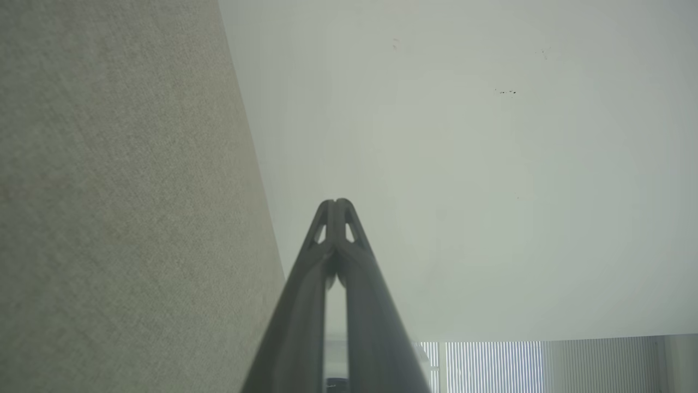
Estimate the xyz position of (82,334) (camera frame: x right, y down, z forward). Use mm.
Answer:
(-136, 76, 127)

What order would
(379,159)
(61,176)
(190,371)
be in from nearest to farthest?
(61,176), (190,371), (379,159)

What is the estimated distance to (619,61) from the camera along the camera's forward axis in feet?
1.59

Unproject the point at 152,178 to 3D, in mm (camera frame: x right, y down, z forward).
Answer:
(-131, -6, 176)

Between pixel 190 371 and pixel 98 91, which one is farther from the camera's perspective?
pixel 190 371

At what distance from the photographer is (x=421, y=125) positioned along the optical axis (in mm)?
571

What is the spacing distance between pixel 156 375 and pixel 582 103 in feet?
2.50

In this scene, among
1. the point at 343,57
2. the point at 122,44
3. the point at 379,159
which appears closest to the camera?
the point at 122,44

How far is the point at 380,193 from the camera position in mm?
638

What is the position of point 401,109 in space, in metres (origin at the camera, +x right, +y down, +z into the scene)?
(0.111, -0.161, 0.560)

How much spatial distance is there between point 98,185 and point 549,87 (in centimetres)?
68.0

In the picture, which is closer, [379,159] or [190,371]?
[190,371]

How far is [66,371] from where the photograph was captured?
0.12m

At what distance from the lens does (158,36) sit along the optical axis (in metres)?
0.18

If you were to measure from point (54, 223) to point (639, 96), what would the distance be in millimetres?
855

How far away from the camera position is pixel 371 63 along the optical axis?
0.52 metres

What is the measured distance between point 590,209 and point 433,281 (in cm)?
43.5

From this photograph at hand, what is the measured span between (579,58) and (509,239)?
1.437 ft

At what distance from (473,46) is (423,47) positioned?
9.7 centimetres

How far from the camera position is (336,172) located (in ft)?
2.05

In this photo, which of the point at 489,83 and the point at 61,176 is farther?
the point at 489,83

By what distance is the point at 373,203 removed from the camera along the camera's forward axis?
25.50 inches

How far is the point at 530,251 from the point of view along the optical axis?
70.9 cm
